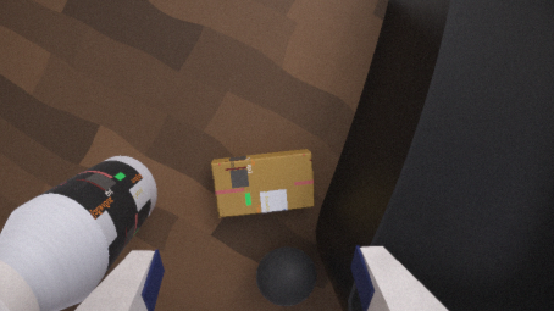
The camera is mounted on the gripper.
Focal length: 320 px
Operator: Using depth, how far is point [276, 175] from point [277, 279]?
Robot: About 0.063 metres
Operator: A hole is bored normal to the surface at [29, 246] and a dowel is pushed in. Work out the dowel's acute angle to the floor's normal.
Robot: About 68 deg
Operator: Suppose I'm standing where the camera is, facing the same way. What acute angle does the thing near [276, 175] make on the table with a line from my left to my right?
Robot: About 5 deg
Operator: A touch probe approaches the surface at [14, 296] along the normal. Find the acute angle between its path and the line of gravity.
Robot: About 90 deg
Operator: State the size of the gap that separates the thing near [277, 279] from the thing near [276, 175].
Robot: About 0.025 metres
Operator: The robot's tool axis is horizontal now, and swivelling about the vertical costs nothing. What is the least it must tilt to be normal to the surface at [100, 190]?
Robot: About 0 deg
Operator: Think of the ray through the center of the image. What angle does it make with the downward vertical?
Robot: About 12 deg
